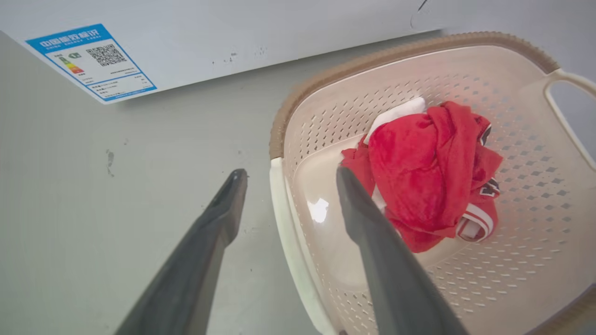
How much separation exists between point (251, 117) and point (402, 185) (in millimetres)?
237

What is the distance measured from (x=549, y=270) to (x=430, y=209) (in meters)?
0.120

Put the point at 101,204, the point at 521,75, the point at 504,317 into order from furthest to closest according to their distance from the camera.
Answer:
the point at 101,204 → the point at 521,75 → the point at 504,317

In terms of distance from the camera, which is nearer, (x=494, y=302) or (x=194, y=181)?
(x=494, y=302)

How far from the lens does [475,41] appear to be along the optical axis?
0.710ft

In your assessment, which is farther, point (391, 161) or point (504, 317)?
point (391, 161)

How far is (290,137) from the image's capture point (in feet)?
0.775

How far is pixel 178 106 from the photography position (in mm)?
360

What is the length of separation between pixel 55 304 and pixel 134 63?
33.3 centimetres

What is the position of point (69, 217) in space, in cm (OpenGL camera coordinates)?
(-32.6, -8.3, -30.9)

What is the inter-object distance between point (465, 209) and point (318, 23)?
0.278 metres

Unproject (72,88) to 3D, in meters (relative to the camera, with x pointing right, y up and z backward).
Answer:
(-0.378, 0.120, -0.365)

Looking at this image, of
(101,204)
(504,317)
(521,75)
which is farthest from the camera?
(101,204)

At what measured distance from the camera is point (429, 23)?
0.346 m

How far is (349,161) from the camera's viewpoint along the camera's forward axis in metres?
0.310

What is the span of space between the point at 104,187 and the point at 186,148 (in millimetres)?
128

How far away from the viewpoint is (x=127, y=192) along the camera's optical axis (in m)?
0.322

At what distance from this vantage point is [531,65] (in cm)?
22.6

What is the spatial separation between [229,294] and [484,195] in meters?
0.328

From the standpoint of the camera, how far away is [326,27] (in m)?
0.301

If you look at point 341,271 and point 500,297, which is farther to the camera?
point 341,271

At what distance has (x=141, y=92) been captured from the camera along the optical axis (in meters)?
0.318

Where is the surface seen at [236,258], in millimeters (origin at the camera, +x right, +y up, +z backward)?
(-82, -131, -301)
